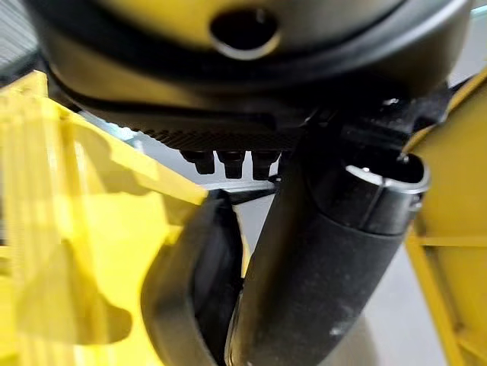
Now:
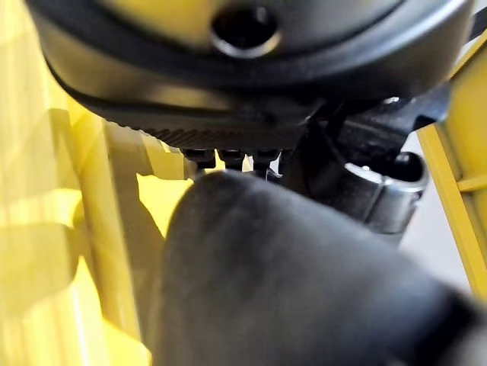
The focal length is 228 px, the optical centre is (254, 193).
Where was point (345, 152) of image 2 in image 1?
on the gripper
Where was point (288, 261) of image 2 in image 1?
out of view
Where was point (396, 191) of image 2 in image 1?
on the gripper
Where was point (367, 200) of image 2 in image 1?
on the gripper
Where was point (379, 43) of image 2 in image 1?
on the gripper
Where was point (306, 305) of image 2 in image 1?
out of view
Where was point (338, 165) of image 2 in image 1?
on the gripper
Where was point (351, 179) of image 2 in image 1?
on the gripper
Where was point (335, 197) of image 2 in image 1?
on the gripper
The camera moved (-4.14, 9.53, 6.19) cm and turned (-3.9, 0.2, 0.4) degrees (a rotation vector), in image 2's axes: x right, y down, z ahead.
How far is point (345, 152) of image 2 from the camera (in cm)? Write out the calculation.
Same point in image 1: it moves with the camera, so can't triangulate
Depth by eye ≈ 6.1 cm
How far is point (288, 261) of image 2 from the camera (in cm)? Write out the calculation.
Same point in image 1: out of view, so can't triangulate
Depth by eye ≈ 6.1 cm
